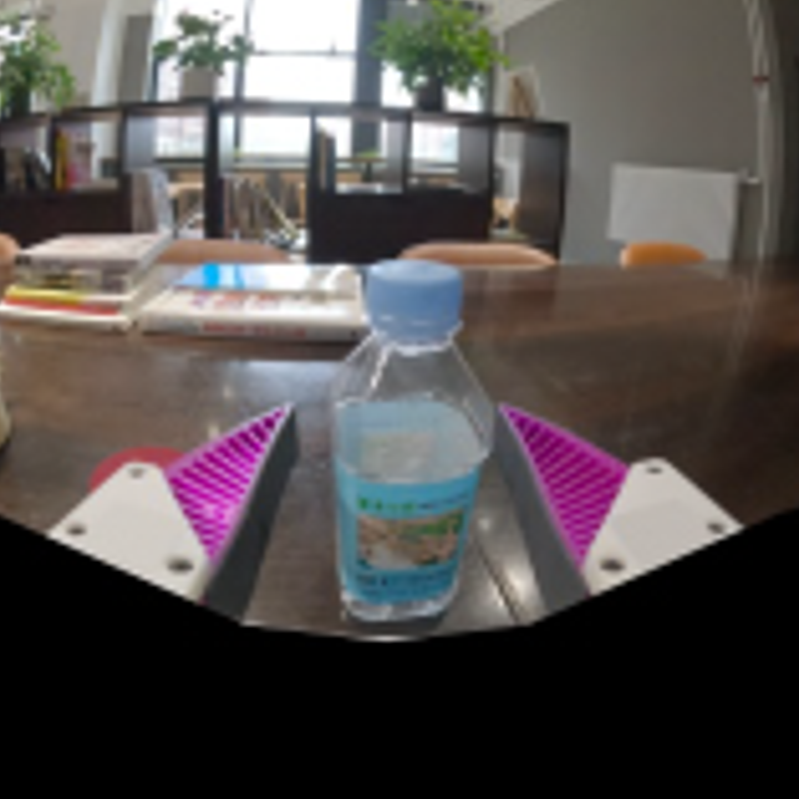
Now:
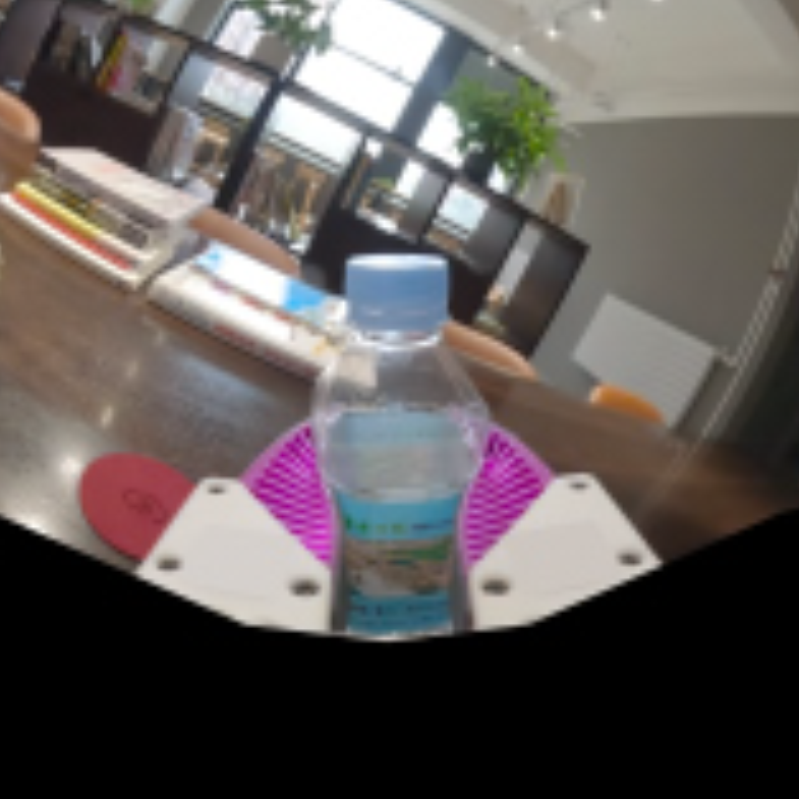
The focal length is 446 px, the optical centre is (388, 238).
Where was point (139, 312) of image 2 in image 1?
[139, 345]
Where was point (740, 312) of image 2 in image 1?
[743, 129]
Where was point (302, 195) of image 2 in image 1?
[296, 200]
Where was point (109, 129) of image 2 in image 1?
[85, 219]
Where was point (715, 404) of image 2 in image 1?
[757, 225]
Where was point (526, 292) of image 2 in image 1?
[531, 194]
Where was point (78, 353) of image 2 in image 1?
[87, 392]
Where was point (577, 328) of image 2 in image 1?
[601, 208]
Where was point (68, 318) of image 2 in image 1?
[74, 370]
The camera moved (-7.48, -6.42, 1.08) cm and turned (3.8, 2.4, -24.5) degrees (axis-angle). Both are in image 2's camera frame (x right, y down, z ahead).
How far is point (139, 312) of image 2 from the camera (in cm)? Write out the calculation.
Match in image 1: (139, 345)
Lens distortion: too large to triangulate
Depth by eye ≈ 42.0 cm
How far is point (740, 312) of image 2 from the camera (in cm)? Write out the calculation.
Match in image 1: (743, 129)
Lens distortion: too large to triangulate
Depth by eye ≈ 240.0 cm
